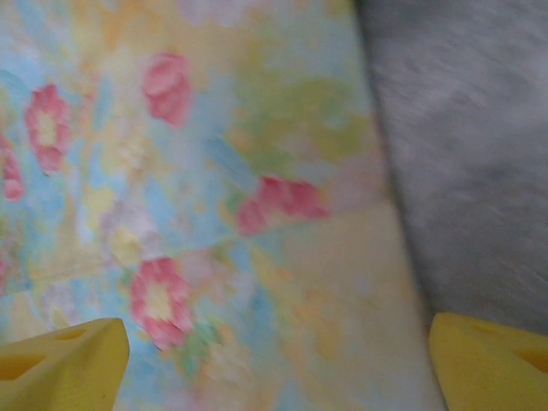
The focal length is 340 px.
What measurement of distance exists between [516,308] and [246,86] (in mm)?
121

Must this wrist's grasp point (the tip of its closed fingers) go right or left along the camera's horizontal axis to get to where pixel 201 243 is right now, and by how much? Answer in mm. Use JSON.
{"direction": "left", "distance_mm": 35}

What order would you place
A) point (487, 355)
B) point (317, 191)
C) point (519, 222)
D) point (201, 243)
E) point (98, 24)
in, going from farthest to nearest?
point (98, 24) → point (201, 243) → point (317, 191) → point (519, 222) → point (487, 355)

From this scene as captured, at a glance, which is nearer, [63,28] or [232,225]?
[232,225]

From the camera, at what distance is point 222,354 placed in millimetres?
153

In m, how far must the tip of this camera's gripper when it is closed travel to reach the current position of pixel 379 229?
0.050

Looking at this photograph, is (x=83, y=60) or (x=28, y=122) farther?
(x=28, y=122)

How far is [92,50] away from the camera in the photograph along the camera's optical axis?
183 mm

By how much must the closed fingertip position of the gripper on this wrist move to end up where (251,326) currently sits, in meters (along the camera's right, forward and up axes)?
(-0.011, 0.051, -0.017)

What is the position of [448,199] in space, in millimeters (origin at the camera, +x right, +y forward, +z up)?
(54, 104, 2)

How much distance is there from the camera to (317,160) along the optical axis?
0.407ft

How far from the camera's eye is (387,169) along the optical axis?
0.113m

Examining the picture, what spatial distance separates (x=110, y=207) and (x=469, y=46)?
18.1 cm

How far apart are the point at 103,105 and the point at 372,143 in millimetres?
149

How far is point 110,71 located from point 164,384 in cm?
16.8

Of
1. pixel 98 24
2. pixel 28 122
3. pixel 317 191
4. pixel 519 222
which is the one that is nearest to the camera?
pixel 519 222

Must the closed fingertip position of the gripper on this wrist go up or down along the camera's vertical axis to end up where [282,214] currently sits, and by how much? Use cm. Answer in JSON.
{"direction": "up", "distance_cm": 3.2}

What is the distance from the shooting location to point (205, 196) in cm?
15.2

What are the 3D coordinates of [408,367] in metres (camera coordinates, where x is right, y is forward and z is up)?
(0.046, 0.114, -0.056)

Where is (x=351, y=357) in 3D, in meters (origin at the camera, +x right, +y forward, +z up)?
(0.028, 0.124, -0.057)

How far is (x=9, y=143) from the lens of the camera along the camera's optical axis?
0.237 m

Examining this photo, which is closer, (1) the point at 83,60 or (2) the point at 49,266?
(1) the point at 83,60

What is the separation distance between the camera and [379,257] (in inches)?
4.57

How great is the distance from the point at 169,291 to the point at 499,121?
0.501 ft

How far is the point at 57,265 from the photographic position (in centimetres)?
22.0

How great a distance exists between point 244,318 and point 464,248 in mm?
91

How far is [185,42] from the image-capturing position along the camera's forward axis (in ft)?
0.492
